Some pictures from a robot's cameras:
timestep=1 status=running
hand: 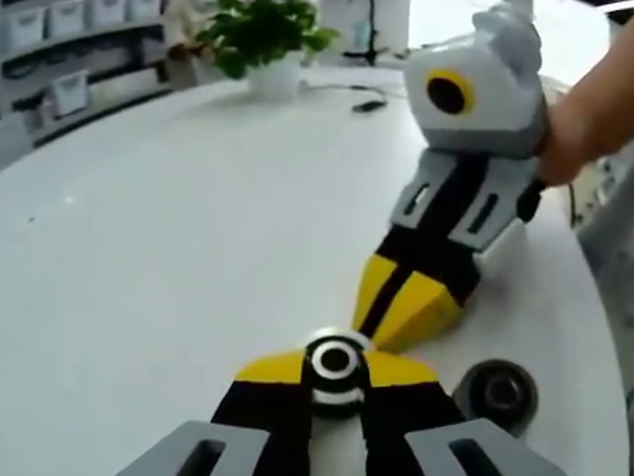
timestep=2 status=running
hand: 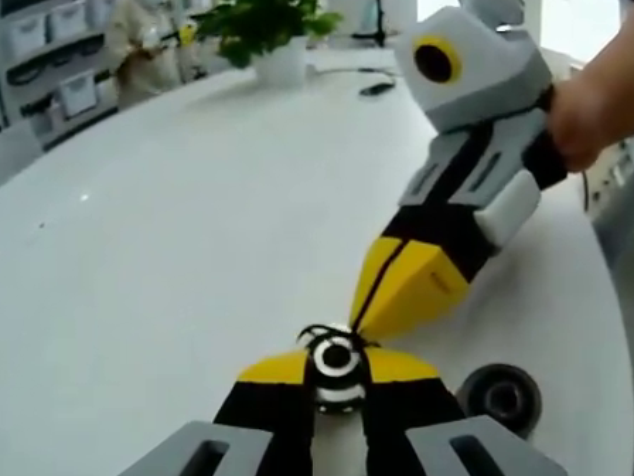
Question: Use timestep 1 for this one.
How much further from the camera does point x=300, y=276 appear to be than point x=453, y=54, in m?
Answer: 0.079m

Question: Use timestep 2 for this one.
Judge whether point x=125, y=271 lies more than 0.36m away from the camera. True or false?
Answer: false

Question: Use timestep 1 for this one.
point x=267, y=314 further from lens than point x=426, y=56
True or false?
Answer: true

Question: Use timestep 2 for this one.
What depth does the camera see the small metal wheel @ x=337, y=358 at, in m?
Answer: 0.125m

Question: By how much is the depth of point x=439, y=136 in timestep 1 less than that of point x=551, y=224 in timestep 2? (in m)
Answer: 0.037m

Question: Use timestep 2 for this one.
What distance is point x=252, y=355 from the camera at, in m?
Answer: 0.150m

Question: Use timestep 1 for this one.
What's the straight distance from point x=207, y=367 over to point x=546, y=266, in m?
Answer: 0.249m

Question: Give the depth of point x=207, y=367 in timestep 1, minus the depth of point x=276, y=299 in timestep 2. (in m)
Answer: -0.038m

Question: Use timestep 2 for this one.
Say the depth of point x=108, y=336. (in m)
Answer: 0.158m

